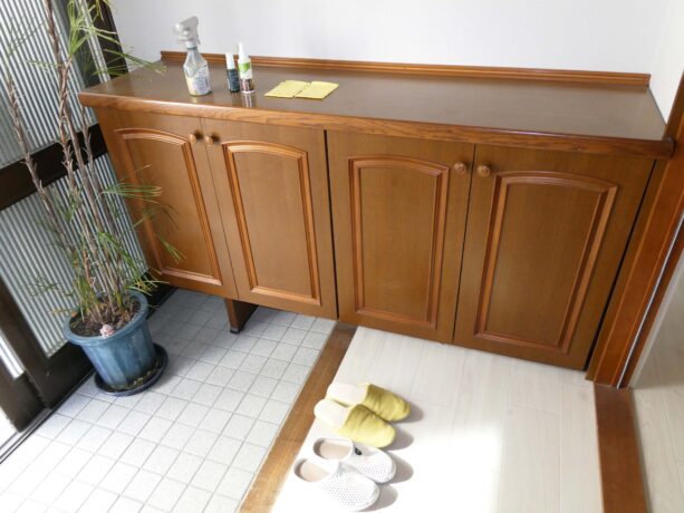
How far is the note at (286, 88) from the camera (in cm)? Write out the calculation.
Edge pixels: (264, 95), (308, 82)
True size across the line of sight ≈ 15.6 cm
Size in the image = √((308 - 264)² + (95 - 82)²) = 46 px
Focal length ≈ 470 px
Distance from the camera = focal length · true size / size in the image = 470 · 15.6 / 46 = 159.4 cm
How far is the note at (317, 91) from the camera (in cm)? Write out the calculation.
Edge pixels: (296, 97), (338, 85)
True size across the line of sight ≈ 14.8 cm
Size in the image = √((338 - 296)² + (97 - 85)²) = 44 px
Distance from the camera = focal length · true size / size in the image = 470 · 14.8 / 44 = 158.1 cm
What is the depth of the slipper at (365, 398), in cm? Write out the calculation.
Edge pixels: (330, 384), (409, 414)
True size across the line of sight ≈ 27.6 cm
Size in the image = √((409 - 330)² + (414 - 384)²) = 85 px
Distance from the camera = focal length · true size / size in the image = 470 · 27.6 / 85 = 152.6 cm
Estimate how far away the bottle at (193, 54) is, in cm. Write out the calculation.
Edge pixels: (185, 19), (201, 96)
True size across the line of sight ≈ 25.9 cm
Size in the image = √((201 - 185)² + (96 - 19)²) = 79 px
Distance from the camera = focal length · true size / size in the image = 470 · 25.9 / 79 = 154.1 cm
